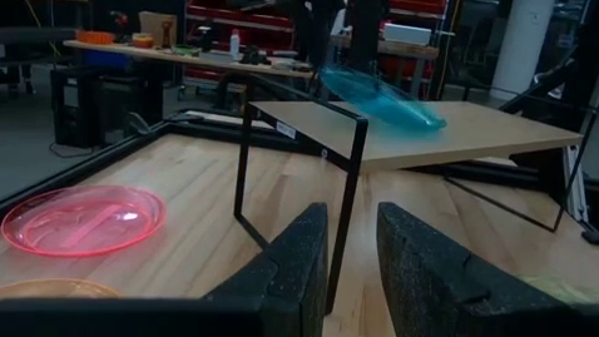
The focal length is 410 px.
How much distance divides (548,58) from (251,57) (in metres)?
3.164

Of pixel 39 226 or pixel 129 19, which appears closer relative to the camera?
pixel 39 226

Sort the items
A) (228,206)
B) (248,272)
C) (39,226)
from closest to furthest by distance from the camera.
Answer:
(248,272) < (39,226) < (228,206)

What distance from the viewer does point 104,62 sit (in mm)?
3230

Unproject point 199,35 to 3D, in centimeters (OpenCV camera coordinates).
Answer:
(-84.9, -113.9, 348.3)

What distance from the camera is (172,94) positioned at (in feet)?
13.917

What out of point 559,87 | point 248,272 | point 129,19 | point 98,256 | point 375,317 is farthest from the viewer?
point 129,19

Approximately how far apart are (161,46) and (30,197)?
3097mm

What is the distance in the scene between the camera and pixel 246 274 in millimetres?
68

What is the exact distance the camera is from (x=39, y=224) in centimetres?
45.4

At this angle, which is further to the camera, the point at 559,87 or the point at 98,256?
the point at 559,87

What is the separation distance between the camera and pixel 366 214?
0.567 meters

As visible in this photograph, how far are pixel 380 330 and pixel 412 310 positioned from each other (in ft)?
1.011

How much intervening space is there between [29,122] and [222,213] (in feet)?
12.404

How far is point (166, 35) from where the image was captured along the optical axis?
333.0 centimetres

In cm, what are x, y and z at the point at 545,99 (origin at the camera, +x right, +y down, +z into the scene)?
(43.0, -12.0, 67.9)

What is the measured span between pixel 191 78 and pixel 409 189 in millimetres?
3826

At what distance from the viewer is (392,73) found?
354.3 cm

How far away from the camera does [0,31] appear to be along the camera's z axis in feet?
10.708

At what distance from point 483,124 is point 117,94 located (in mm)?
2998

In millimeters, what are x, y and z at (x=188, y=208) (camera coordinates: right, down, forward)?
(-141, 51, 528)

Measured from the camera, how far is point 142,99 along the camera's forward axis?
3.132 m

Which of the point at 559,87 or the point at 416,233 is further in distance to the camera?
the point at 559,87
